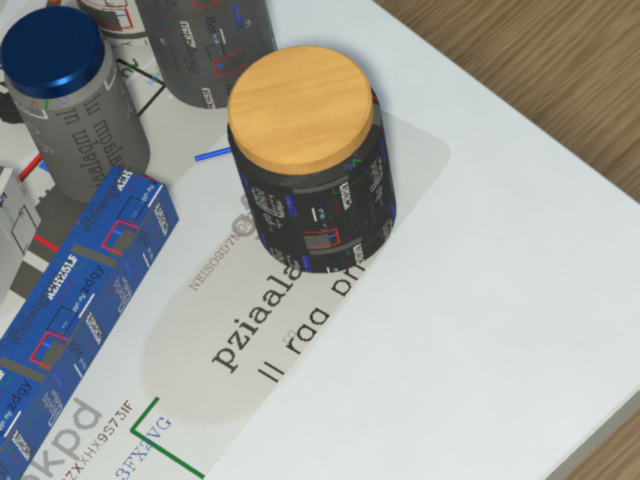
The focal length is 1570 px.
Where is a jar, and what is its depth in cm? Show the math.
Position in the image: (72, 99)
Endpoints: (32, 12), (109, 170)
Size in the image = √((109 - 32)² + (170 - 12)²) = 176 px
Real size ≈ 11.0 cm
Depth = focal length × real size / size in the image = 1570 × 11.0 / 176 = 98.1 cm
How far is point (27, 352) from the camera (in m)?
0.910
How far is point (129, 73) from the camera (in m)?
1.064
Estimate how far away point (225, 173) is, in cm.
101.0
